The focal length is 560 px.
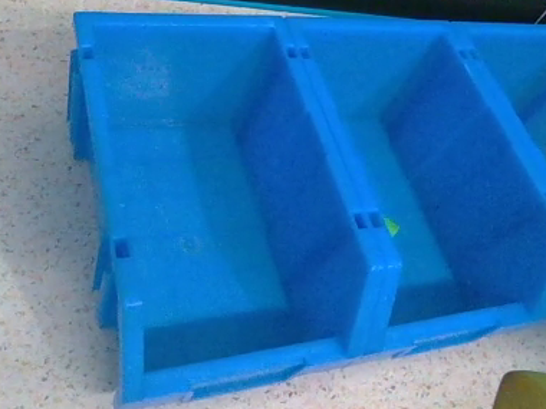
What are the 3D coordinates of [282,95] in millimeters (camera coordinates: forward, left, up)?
(400, -6, 77)

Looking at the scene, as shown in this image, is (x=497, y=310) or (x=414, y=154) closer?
(x=497, y=310)

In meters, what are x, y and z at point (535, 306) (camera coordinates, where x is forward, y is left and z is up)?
(0.413, -0.181, -0.071)

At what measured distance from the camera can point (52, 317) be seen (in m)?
0.356

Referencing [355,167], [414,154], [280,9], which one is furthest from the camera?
[280,9]

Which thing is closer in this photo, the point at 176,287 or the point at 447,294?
the point at 176,287

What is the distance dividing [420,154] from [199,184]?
0.195m

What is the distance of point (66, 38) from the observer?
0.479 metres

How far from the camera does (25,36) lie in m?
0.464

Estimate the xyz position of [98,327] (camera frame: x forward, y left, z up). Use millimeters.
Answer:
(363, 116, -83)

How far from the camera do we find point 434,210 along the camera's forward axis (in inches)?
19.22

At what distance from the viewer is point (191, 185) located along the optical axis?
1.446 feet

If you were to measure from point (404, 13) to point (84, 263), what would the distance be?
1.614 ft

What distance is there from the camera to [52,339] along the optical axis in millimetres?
349

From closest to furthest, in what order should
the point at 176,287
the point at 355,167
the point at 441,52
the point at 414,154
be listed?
the point at 355,167
the point at 176,287
the point at 441,52
the point at 414,154

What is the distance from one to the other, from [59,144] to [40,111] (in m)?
0.035

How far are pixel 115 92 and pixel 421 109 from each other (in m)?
0.258

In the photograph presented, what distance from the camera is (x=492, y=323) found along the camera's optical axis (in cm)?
40.8

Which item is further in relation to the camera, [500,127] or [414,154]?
[414,154]

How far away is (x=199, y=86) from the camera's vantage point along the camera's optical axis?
17.17 inches

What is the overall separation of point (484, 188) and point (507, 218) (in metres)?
0.029

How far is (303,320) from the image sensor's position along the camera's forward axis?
40.2 centimetres

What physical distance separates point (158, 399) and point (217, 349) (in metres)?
0.072
